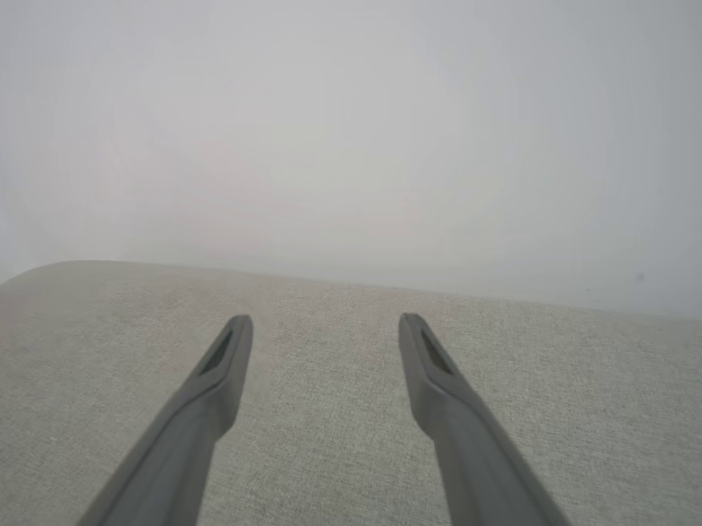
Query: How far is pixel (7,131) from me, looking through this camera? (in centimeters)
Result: 62.4 cm
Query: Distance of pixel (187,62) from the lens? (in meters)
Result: 0.473 m
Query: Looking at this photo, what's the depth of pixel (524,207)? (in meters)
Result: 0.475 m
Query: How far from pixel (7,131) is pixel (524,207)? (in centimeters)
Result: 91.2 cm
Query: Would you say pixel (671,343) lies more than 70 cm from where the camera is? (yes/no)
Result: No
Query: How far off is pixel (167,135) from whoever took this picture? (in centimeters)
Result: 53.7 cm
